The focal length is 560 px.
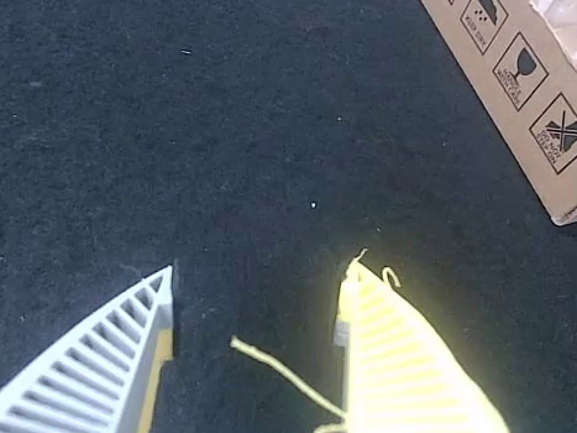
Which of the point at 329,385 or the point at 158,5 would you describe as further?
the point at 158,5

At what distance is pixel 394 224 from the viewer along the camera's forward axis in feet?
0.756

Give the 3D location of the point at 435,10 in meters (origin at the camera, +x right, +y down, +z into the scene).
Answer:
(0.073, -0.102, 0.285)

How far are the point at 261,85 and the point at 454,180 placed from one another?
0.095 m

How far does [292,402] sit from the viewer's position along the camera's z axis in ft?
0.626

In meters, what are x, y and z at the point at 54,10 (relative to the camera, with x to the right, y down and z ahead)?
(-0.115, -0.102, 0.268)

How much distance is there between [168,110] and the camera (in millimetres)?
245

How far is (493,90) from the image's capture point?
0.844ft

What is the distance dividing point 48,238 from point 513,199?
189mm

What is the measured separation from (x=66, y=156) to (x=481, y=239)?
0.173m

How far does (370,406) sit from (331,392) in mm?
102

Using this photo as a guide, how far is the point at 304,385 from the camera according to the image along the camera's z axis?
194 mm

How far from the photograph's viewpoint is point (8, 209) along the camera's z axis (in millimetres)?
212

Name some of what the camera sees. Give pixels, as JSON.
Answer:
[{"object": "loose yellow thread", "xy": [279, 368]}]

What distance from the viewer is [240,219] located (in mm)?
223

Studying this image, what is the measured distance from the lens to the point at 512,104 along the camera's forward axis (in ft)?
0.811

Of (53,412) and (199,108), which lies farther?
(199,108)
